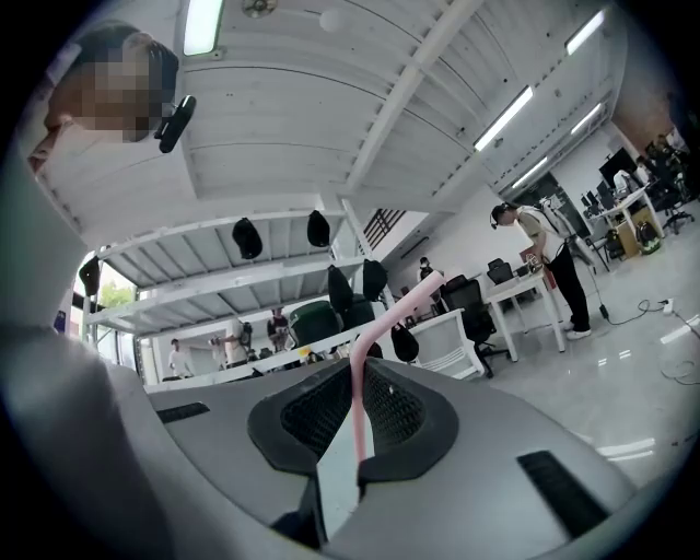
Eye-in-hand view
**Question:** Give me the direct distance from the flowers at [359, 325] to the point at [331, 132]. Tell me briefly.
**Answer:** This photo doesn't show any flowers.

**Question:** distance from camera to the straw? Tell me briefly.
**Answer:** It's about 0.3 feet away.

**Question:** What's the distance from my viewpoint to the point at [258, 303]? Tell me briefly.
**Answer:** Approximately 3.8 feet.

**Question:** Check if the point at [381, 275] is closer to camera than the point at [223, 187].
**Answer:** Yep

